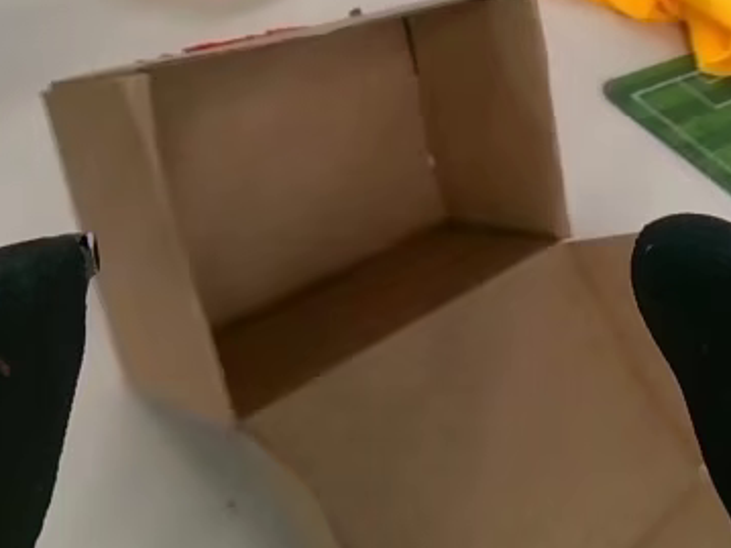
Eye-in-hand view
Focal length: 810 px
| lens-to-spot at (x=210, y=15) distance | 0.41 m |
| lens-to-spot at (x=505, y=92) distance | 0.28 m |
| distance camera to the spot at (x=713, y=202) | 0.40 m |
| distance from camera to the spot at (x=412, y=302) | 0.25 m |
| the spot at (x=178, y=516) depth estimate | 0.22 m |
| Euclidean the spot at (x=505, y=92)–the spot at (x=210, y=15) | 0.20 m |
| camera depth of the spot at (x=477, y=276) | 0.26 m |
